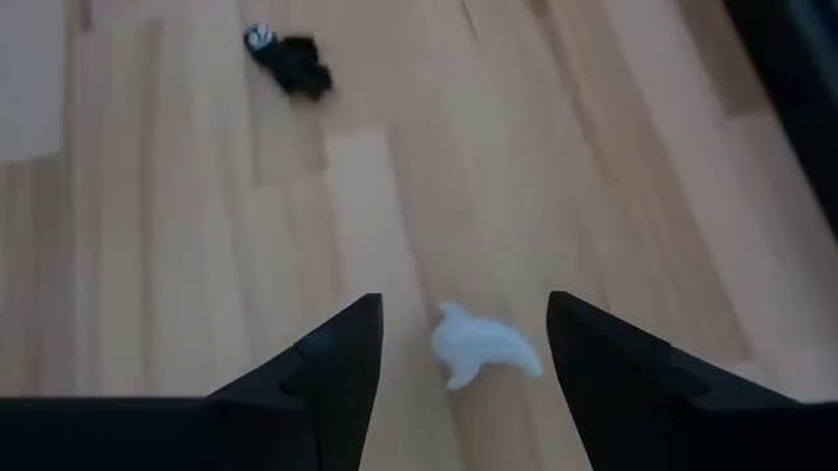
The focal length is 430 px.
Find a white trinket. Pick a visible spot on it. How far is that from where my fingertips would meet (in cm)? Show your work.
Where the fingertips would meet: pixel (463, 309), depth ≈ 10.9 cm
White trinket: pixel (483, 349), depth ≈ 12.7 cm
Forward = object depth - fingertip depth = 12.7 - 10.9 = 1.8 cm
Right of the fingertips ≈ 0.8 cm
Down from the fingertips ≈ 1.5 cm
Straight-line distance = √(forward² + right² + down²) = √(1.8² + 0.8² + 1.5²) = 2.5 cm
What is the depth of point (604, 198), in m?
0.147
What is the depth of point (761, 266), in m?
0.139
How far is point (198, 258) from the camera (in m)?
0.147
